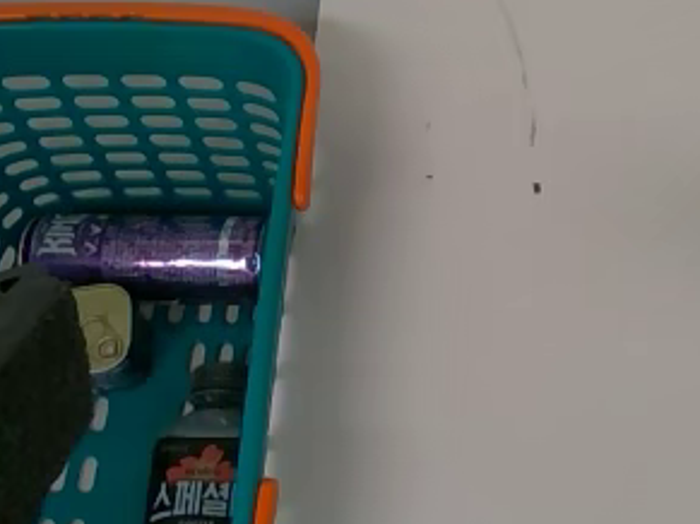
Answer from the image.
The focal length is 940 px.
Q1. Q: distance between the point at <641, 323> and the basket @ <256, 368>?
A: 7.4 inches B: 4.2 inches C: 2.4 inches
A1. A

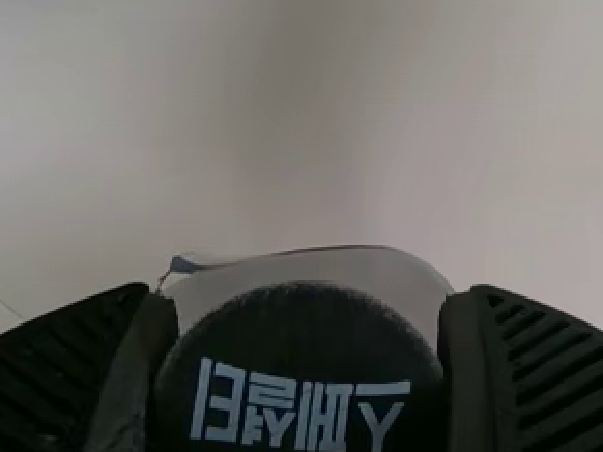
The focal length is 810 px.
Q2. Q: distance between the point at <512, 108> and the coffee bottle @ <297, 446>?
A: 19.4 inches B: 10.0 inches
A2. B

